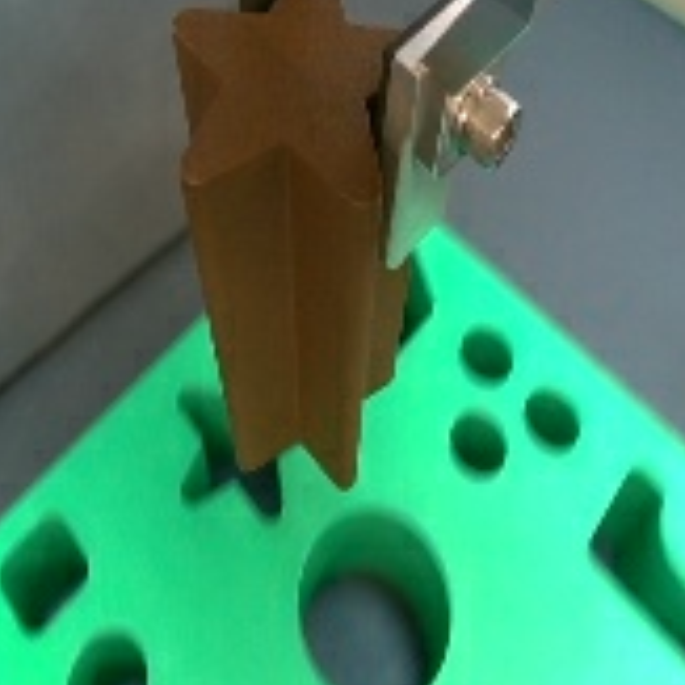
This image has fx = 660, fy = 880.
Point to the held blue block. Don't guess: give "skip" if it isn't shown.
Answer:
skip
Is the distance from the camera to point <296, 153> greater than the distance to point <195, 510>?
Answer:
No.
